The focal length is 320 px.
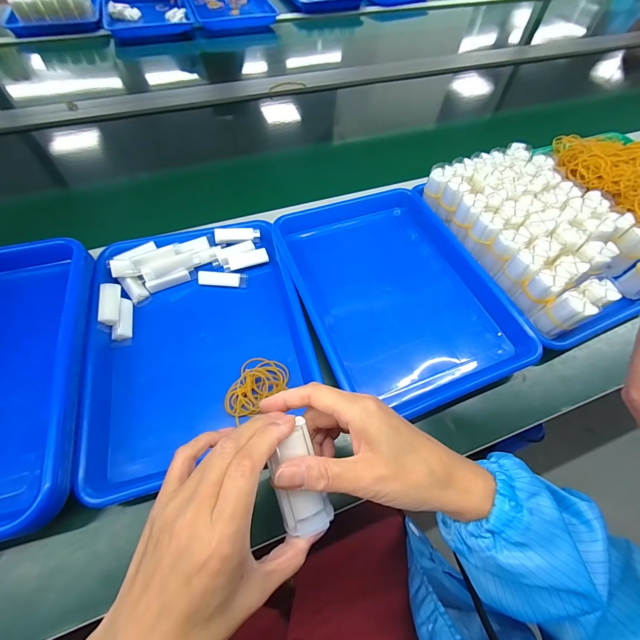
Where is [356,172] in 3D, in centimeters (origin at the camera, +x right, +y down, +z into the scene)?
(30.7, -124.0, 265.7)

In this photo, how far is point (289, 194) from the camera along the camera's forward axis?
250.7 cm

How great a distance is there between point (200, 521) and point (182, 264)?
13.33 inches

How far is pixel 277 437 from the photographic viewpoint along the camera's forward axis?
0.20 m

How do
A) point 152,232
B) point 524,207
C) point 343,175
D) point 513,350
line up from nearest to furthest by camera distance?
1. point 513,350
2. point 524,207
3. point 152,232
4. point 343,175

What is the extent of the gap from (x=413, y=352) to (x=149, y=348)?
0.33 metres

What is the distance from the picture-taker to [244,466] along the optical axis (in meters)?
0.18

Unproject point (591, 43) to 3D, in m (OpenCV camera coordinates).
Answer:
(0.943, -0.959, 1.101)

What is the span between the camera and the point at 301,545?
213mm

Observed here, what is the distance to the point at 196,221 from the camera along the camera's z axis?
217.4 cm

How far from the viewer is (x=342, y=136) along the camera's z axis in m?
2.54

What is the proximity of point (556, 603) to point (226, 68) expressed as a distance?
175.6cm

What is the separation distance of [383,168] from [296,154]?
74.8cm

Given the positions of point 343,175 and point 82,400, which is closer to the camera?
point 82,400

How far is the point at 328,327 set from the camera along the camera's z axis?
16.06 inches

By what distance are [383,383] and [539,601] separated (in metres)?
0.21

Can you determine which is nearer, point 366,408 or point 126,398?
point 366,408

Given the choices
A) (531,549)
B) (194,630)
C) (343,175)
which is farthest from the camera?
(343,175)

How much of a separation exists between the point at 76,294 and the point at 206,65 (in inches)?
54.43

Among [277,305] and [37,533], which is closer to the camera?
[37,533]

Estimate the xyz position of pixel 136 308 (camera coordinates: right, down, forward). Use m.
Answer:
(-0.237, -0.015, 0.411)

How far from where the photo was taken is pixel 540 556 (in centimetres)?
19.5

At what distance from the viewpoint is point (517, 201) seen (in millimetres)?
445
